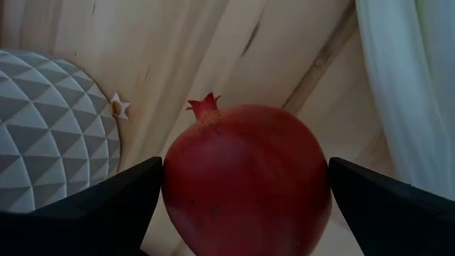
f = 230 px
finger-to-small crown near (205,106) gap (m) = 0.039
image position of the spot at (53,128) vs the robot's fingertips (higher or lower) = higher
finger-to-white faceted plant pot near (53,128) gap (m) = 0.126
